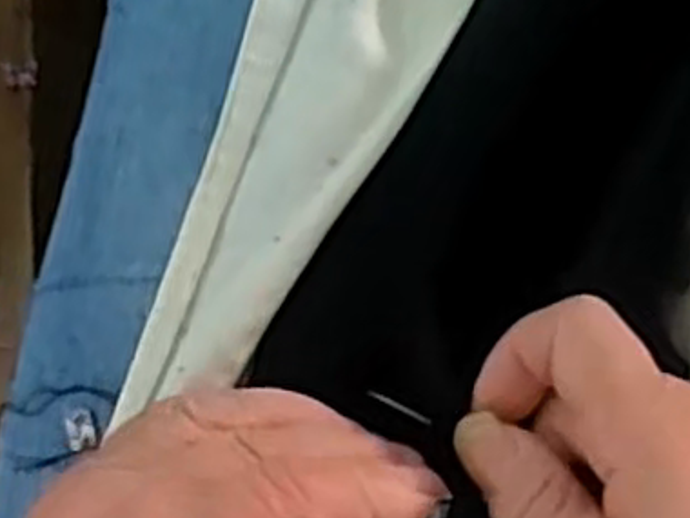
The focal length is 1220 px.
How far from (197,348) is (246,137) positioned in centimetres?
6.0

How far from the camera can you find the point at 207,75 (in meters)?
0.344

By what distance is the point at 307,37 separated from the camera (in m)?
0.335

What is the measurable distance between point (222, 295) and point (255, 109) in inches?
2.04

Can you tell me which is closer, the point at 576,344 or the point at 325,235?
the point at 576,344

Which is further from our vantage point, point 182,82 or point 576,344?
point 182,82

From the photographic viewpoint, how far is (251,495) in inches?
11.12

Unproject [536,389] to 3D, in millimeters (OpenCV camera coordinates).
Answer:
(50, 34, 319)

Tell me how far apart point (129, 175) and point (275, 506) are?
116 mm

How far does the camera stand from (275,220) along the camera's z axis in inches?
13.33

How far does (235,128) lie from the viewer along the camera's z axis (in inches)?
13.41

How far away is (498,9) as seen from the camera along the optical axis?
12.81 inches

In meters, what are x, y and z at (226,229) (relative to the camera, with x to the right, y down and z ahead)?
(-0.032, -0.008, 0.345)

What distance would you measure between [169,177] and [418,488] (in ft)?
0.367

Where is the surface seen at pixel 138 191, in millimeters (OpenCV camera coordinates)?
(-57, -19, 353)

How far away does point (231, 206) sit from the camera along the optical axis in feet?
1.129

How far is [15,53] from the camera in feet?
1.740

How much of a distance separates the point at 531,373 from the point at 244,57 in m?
0.116

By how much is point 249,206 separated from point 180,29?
53 mm

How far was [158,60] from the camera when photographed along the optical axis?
35.1 cm
